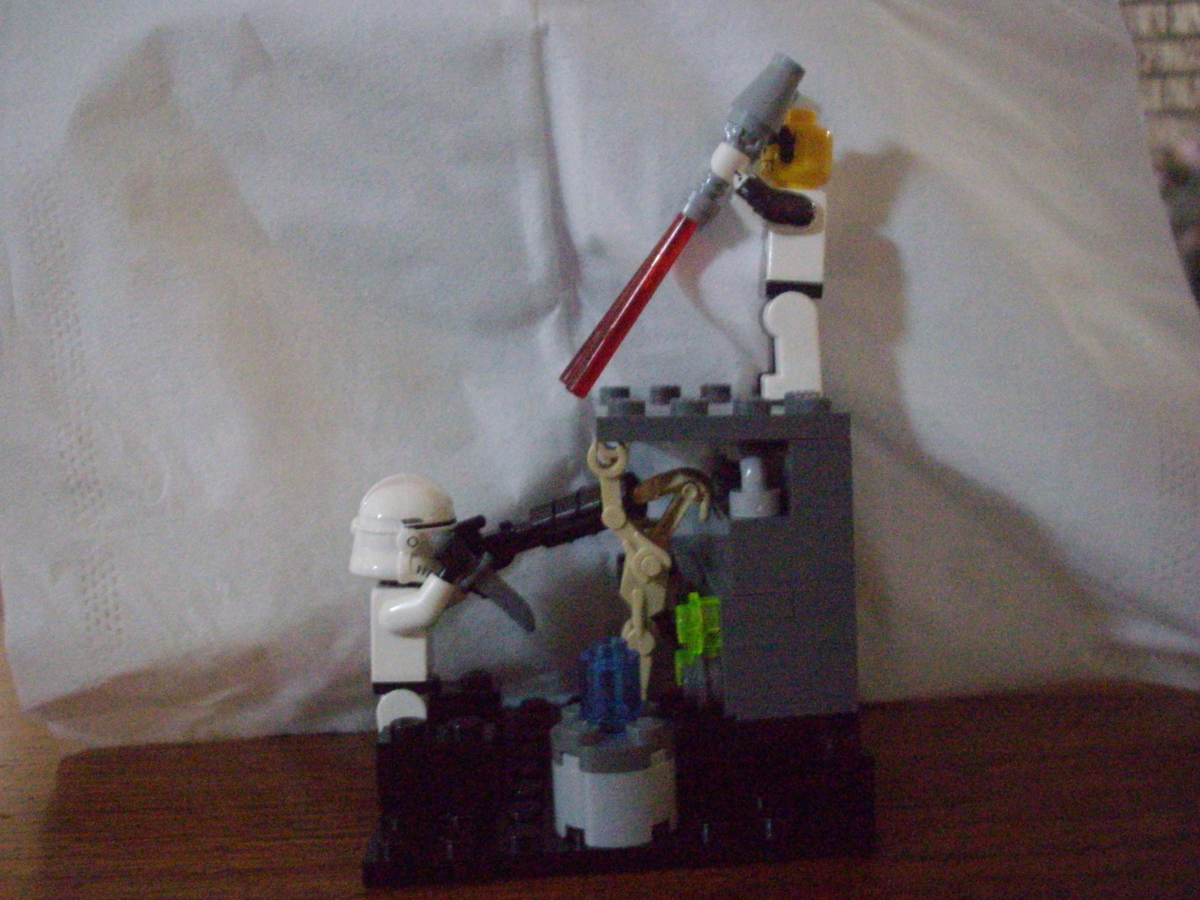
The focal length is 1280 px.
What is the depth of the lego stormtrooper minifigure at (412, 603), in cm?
18.8
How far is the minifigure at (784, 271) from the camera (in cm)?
18.3
